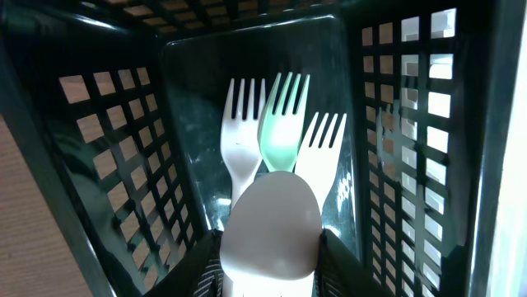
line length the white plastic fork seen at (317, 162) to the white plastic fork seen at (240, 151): 0.044 m
